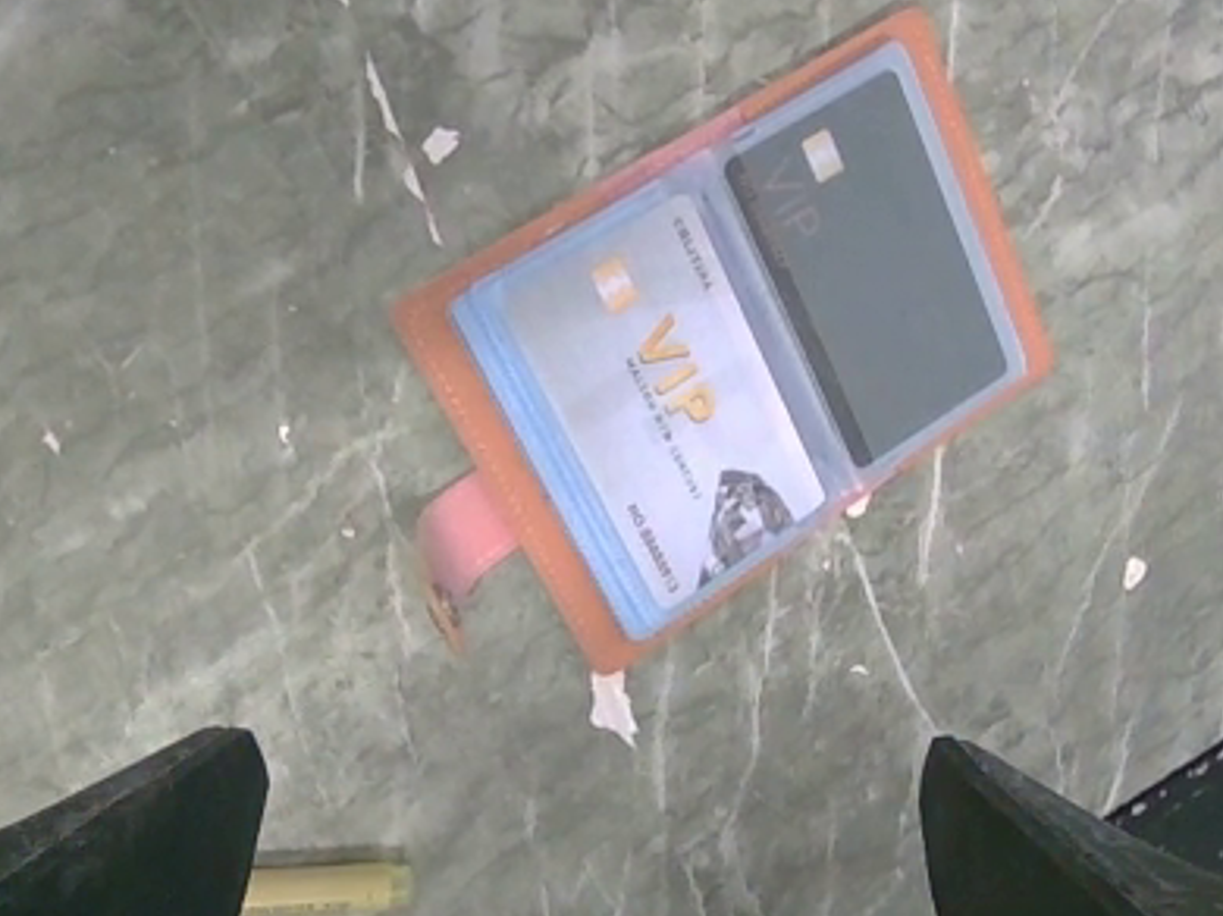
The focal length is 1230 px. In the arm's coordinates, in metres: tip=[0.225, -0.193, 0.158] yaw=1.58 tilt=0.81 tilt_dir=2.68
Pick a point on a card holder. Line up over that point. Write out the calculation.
Card holder: at (707, 352)
Going straight down, the gripper lands at: (372, 595)
Gap right in the picture ≈ 0.081 m
Gap up in the picture ≈ 0.056 m
Picture right, in the arm's axes = (cos(yaw), sin(yaw)) = (cos(1.58), sin(1.58)) = (-0.009, 1.000)
Picture up, in the arm's axes = (-sin(yaw), cos(yaw)) = (-1.000, -0.009)
Move = gap right × picture right + gap up × picture up = 0.081 × (-0.009, 1.000) + 0.056 × (-1.000, -0.009) = (-0.057, 0.080) m
Goal = tip + move = (0.225, -0.193) + (-0.057, 0.080) = (0.168, -0.113) m
Length of the move = √((-0.057)² + 0.080²) = 0.098 m
Already lined up (within 0.02 m)? 0.098 ≥ 0.02, so no
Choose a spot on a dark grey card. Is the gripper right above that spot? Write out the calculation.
Dark grey card: at (838, 192)
Going straight down, the gripper lands at: (372, 595)
Gap right in the picture ≈ 0.120 m
Gap up in the picture ≈ 0.096 m
Picture right, in the arm's axes = (cos(yaw), sin(yaw)) = (cos(1.58), sin(1.58)) = (-0.009, 1.000)
Picture up, in the arm's axes = (-sin(yaw), cos(yaw)) = (-1.000, -0.009)
Move = gap right × picture right + gap up × picture up = 0.120 × (-0.009, 1.000) + 0.096 × (-1.000, -0.009) = (-0.097, 0.119) m
Goal = tip + move = (0.225, -0.193) + (-0.097, 0.119) = (0.128, -0.074) m
Length of the move = √((-0.097)² + 0.119²) = 0.154 m
Lined up (within 0.02 m)? 0.154 ≥ 0.02, so no
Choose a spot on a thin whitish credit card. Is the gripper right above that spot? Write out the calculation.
Thin whitish credit card: at (628, 327)
Going straight down, the gripper lands at: (372, 595)
Gap right in the picture ≈ 0.060 m
Gap up in the picture ≈ 0.061 m
Picture right, in the arm's axes = (cos(yaw), sin(yaw)) = (cos(1.58), sin(1.58)) = (-0.009, 1.000)
Picture up, in the arm's axes = (-sin(yaw), cos(yaw)) = (-1.000, -0.009)
Move = gap right × picture right + gap up × picture up = 0.060 × (-0.009, 1.000) + 0.061 × (-1.000, -0.009) = (-0.062, 0.059) m
Goal = tip + move = (0.225, -0.193) + (-0.062, 0.059) = (0.163, -0.134) m
Length of the move = √((-0.062)² + 0.059²) = 0.086 m
Lined up (within 0.02 m)? 0.086 ≥ 0.02, so no
